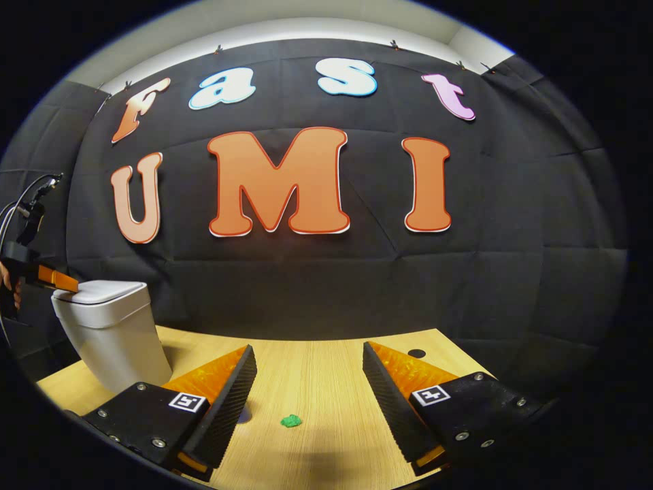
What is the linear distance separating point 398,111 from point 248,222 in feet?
1.948

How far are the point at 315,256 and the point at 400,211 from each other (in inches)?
10.86

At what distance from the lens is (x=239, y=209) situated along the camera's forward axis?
531mm

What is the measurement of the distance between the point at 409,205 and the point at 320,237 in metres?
0.270

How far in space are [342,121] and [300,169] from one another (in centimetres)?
20.8

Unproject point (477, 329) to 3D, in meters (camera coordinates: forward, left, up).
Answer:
(0.681, -0.648, -0.383)

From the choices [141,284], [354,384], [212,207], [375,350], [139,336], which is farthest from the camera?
[212,207]

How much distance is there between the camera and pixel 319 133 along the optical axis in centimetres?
51.5

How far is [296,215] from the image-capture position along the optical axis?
1.796ft

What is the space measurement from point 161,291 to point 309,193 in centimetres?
58.0

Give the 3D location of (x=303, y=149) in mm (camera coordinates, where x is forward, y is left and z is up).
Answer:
(517, 53, 284)

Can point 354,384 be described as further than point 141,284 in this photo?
Yes

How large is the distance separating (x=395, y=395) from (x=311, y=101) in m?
0.701

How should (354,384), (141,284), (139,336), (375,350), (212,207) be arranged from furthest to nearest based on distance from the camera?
(212,207) > (354,384) > (141,284) > (139,336) > (375,350)

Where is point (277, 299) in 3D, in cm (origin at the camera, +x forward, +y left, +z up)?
(59.2, 13.7, -17.6)

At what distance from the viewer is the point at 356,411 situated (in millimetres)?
323

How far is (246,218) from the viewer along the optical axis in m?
0.537

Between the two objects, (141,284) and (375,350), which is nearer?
(375,350)

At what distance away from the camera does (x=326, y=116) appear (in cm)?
51.2

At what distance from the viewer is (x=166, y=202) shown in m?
0.500

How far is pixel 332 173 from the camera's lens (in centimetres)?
53.7

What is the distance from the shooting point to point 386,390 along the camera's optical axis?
87 mm
